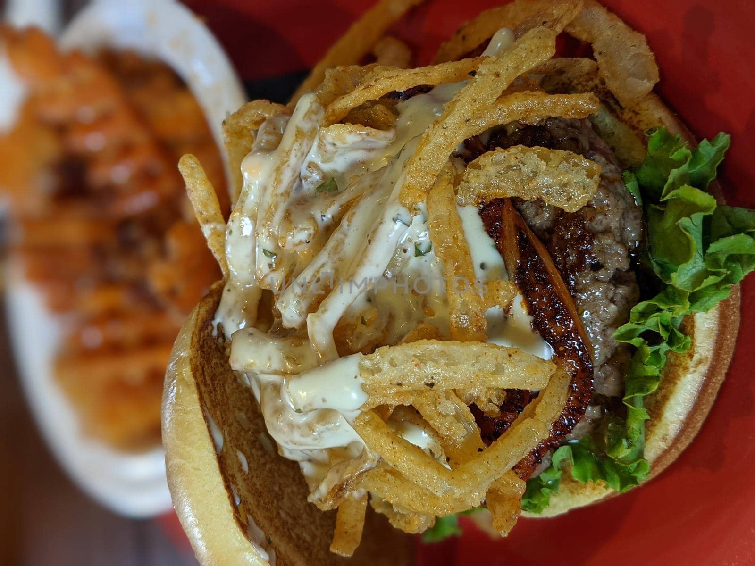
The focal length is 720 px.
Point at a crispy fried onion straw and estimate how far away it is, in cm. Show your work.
Pixel: (531, 177)
Edges: (461, 179), (599, 177)
Size in the image = sqrt((599 - 461)^2 + (179 - 177)^2) = 138 px
True size: about 3.5 cm
Depth = focal length * true size / size in the image = 720 * 3.5 / 138 = 18.3 cm
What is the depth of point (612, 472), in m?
0.209
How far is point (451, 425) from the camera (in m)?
0.184
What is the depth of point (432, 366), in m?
0.172
